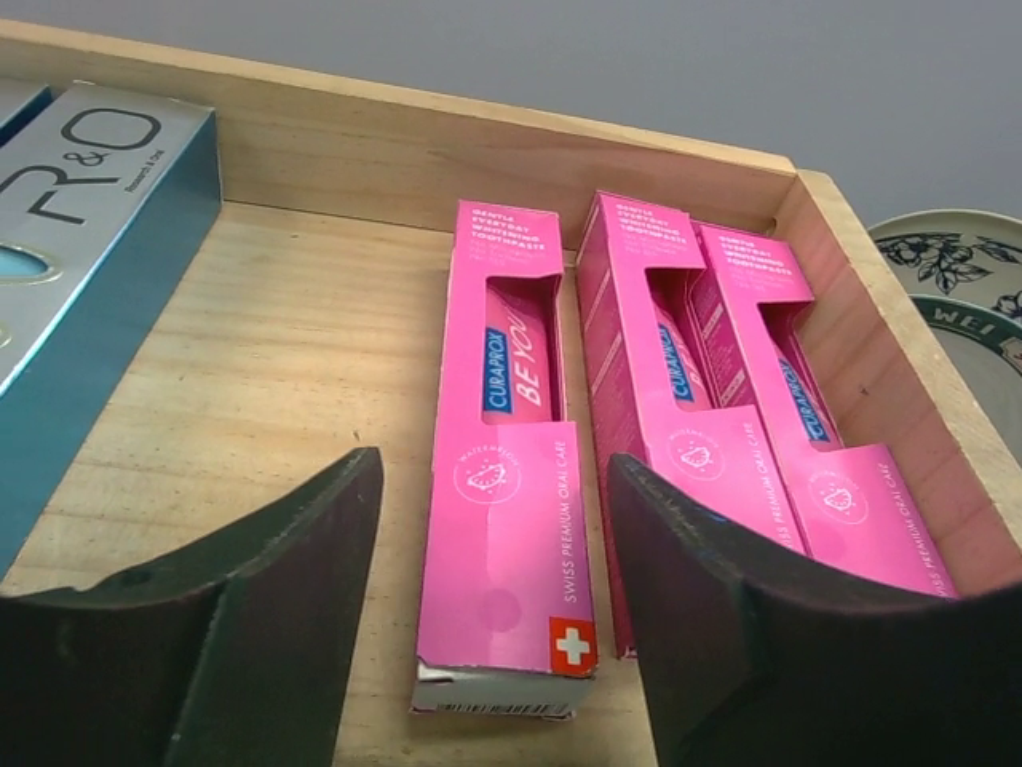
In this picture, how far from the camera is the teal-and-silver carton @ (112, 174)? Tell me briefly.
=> In this image, the depth of the teal-and-silver carton @ (112, 174) is roughly 18.0 centimetres.
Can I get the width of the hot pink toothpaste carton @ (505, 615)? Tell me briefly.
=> The true width of the hot pink toothpaste carton @ (505, 615) is 3.4 centimetres.
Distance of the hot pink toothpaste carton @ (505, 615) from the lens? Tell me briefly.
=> Looking through the camera, the hot pink toothpaste carton @ (505, 615) is about 12.3 centimetres away.
